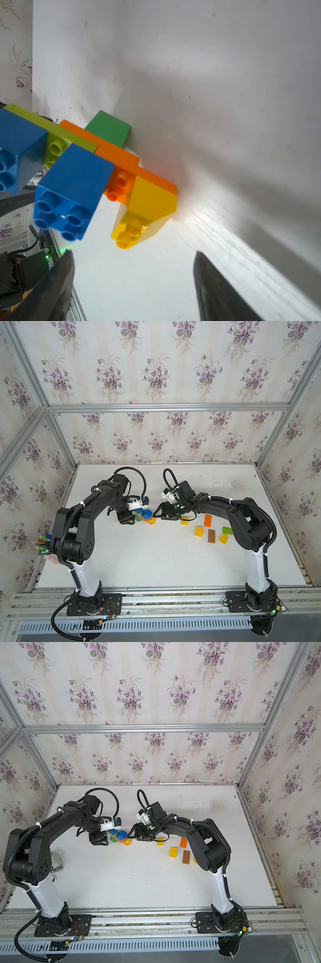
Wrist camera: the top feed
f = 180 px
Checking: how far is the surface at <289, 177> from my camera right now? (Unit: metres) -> 0.094 m
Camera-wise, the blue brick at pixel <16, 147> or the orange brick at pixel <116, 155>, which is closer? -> the blue brick
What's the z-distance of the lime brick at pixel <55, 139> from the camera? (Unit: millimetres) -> 109 mm
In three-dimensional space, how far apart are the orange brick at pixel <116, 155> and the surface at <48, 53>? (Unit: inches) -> 12.2 in
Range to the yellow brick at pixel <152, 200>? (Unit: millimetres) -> 114 mm
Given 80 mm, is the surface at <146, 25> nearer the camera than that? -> no
